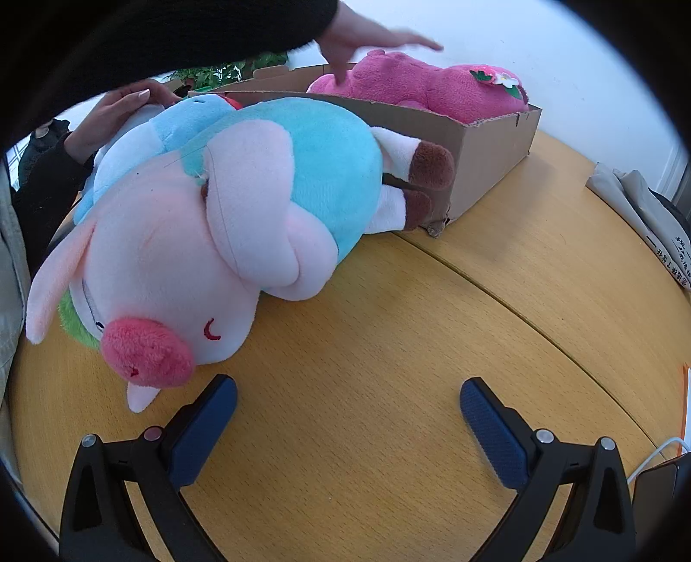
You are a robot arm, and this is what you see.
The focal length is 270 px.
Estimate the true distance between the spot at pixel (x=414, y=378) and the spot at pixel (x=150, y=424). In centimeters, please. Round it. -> 13
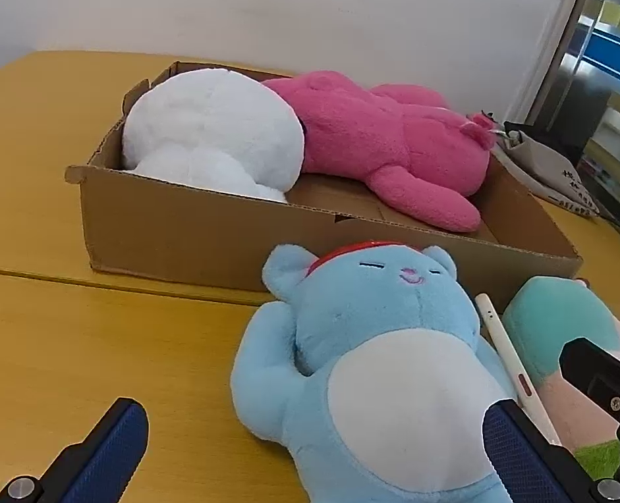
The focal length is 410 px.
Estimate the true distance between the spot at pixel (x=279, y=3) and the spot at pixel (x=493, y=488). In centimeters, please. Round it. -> 97
